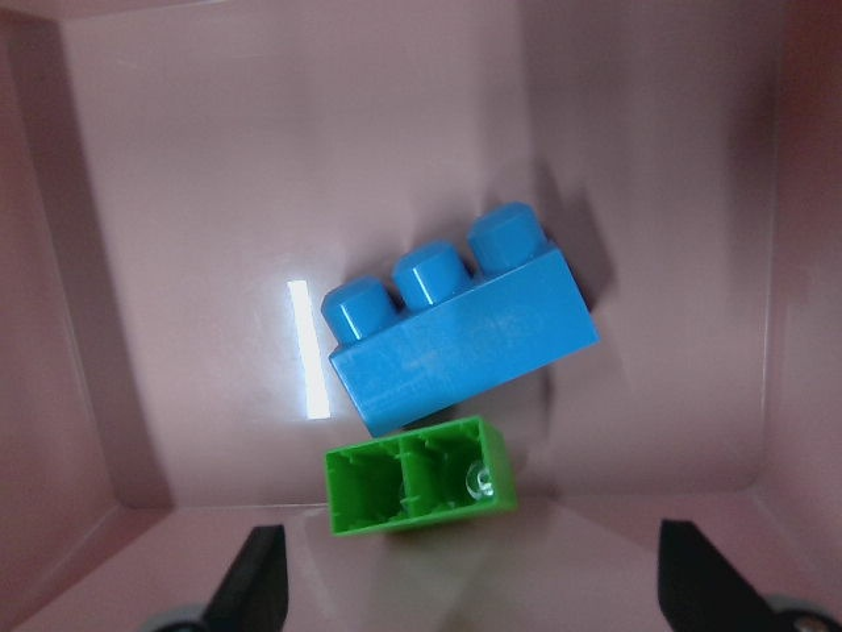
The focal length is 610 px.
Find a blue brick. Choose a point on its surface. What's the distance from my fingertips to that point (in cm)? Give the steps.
Where the fingertips would meet: at (468, 536), depth ≈ 16.0 cm
Blue brick: at (466, 335), depth ≈ 22.9 cm
Forward = object depth − fingertip depth = 22.9 − 16.0 = 6.9 cm
Right of the fingertips ≈ 0.4 cm
Down from the fingertips ≈ -5.1 cm
Straight-line distance = √(forward² + right² + down²) = √(6.9² + 0.4² + (-5.1)²) = 8.6 cm
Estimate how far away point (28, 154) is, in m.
0.26
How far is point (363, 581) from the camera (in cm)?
23.9
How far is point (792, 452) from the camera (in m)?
0.24
